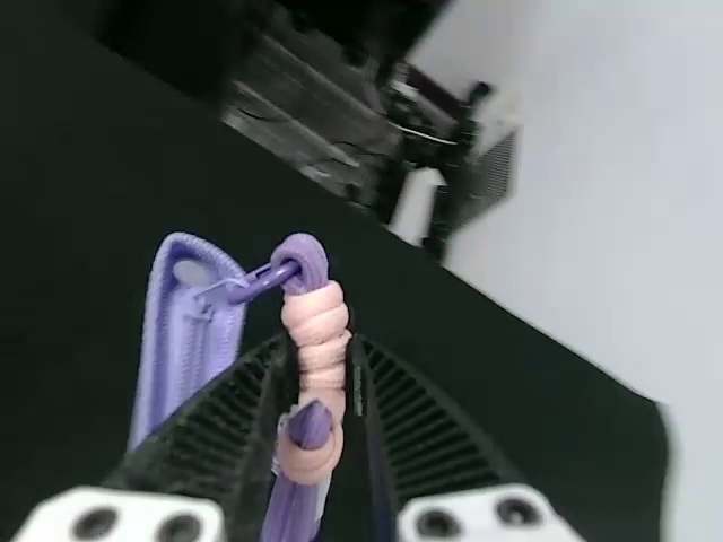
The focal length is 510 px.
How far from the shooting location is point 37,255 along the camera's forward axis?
1.085 ft

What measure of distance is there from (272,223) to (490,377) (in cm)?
24.5

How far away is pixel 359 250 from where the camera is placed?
1.505 ft

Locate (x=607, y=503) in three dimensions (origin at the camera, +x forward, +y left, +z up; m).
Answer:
(0.483, -0.223, -0.219)

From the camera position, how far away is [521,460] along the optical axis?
45.7 cm

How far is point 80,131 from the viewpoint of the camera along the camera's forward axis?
37.3 cm

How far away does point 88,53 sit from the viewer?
0.397m

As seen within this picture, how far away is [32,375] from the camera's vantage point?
30.8 centimetres

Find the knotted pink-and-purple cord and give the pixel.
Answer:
[318, 328]

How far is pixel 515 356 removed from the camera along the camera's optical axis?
502 mm

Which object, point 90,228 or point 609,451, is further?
point 609,451

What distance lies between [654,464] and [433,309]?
0.298 metres

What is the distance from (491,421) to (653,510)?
0.209 metres

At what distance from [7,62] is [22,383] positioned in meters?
0.231

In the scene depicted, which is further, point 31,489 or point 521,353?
point 521,353

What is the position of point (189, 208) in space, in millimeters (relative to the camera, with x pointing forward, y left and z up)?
(393, 140, 49)

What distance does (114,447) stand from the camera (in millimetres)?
313
